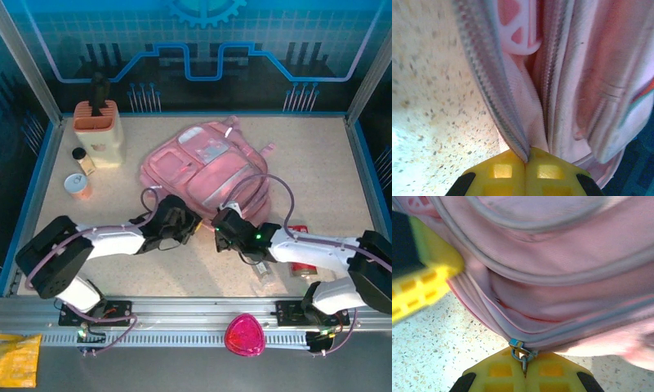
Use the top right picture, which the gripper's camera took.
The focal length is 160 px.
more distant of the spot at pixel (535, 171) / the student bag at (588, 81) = the student bag at (588, 81)
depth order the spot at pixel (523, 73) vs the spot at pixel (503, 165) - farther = the spot at pixel (523, 73)
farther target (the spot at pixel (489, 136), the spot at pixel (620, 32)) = the spot at pixel (489, 136)
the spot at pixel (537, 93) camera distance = 10 centimetres
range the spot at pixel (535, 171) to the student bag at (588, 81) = 6 centimetres
